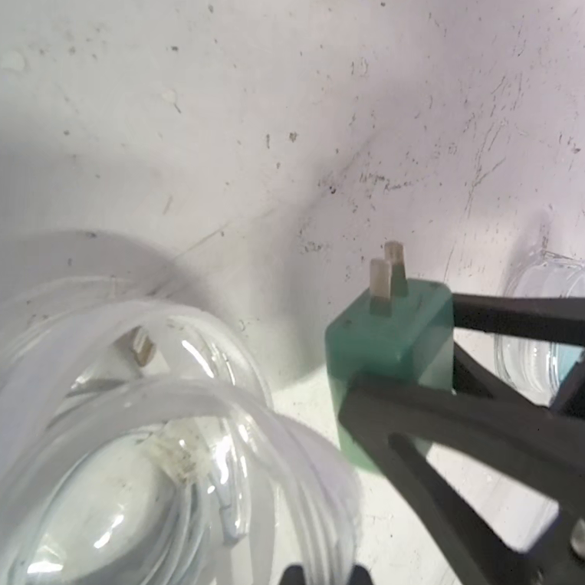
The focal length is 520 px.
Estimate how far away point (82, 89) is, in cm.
11.0
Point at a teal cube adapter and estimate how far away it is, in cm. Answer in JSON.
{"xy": [389, 335], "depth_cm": 14.0}
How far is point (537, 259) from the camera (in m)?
0.35
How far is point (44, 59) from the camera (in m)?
0.10
